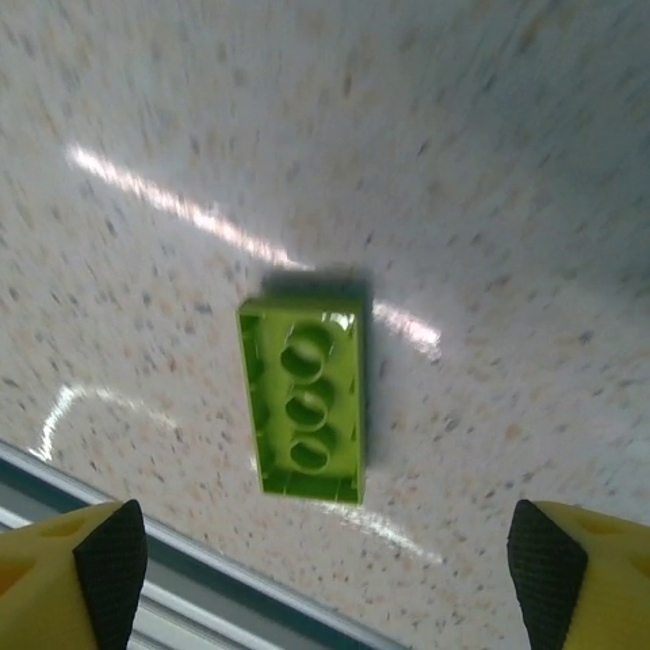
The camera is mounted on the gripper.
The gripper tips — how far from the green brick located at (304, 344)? 2.2in
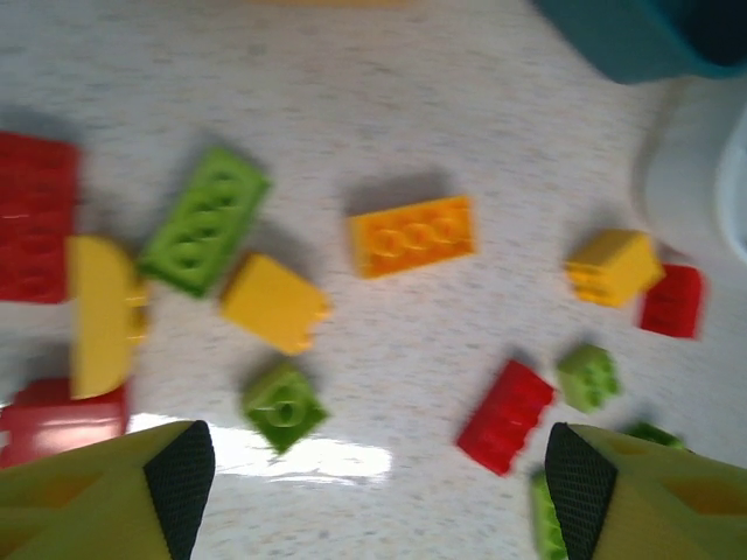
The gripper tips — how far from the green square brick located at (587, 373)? 9.2in
